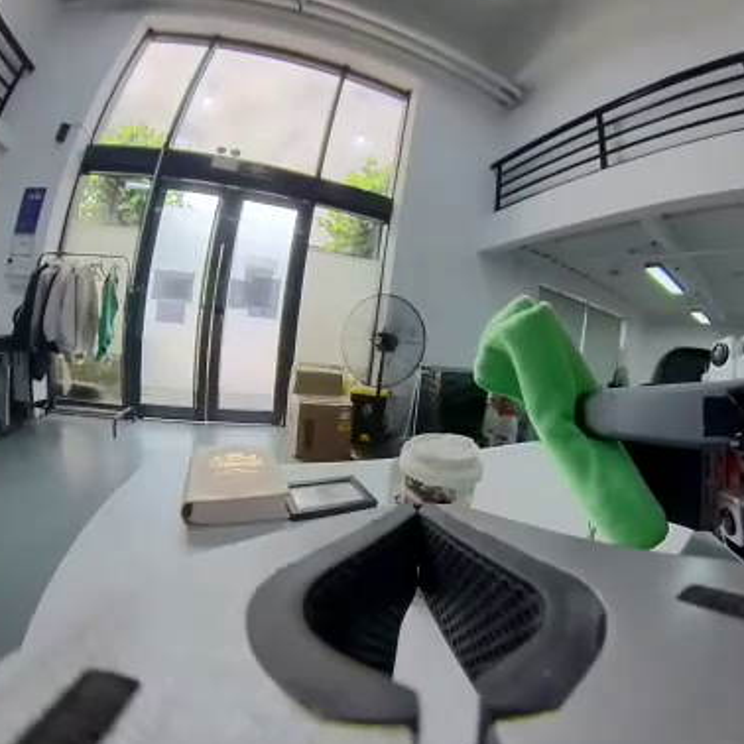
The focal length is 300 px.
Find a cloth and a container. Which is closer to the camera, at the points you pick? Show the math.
Cloth: at (561, 418), depth: about 14.4 cm
Container: at (439, 469), depth: about 27.0 cm
Depths: 14.4 < 27.0
Closer to the camera: cloth
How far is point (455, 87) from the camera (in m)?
3.303
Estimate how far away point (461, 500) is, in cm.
27.4
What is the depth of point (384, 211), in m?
3.291
